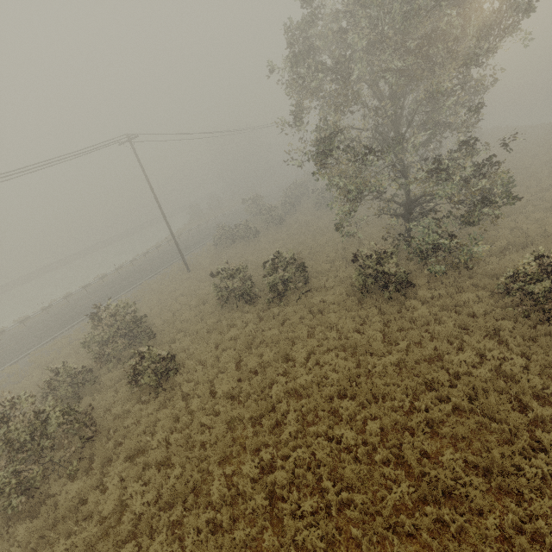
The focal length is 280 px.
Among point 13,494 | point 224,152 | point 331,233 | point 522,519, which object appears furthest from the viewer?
point 224,152

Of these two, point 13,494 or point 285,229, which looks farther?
point 285,229

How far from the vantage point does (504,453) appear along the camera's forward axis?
262 inches

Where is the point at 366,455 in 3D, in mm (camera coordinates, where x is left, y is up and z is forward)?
(-2572, -5131, 7875)

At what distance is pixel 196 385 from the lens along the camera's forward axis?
1269cm

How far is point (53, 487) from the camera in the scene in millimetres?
9672

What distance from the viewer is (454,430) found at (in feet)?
24.8

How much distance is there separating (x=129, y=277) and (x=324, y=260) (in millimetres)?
22320

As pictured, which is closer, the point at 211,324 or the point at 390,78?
the point at 390,78

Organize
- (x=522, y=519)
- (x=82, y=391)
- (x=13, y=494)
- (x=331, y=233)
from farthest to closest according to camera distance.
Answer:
(x=331, y=233) → (x=82, y=391) → (x=13, y=494) → (x=522, y=519)

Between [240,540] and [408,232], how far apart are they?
15512 mm

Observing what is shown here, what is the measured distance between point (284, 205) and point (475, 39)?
25.6 metres

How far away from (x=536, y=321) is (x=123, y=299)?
26.8m

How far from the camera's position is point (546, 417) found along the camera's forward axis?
23.8 feet

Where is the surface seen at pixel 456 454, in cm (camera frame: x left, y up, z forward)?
(-477, -470, 729)

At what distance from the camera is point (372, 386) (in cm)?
955

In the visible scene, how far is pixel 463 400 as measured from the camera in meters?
8.53

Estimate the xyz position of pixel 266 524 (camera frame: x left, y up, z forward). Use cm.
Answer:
(26, -642, 712)

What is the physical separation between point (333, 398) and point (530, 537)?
5.40 metres

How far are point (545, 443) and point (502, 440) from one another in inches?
36.0

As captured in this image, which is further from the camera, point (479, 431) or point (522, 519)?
point (479, 431)
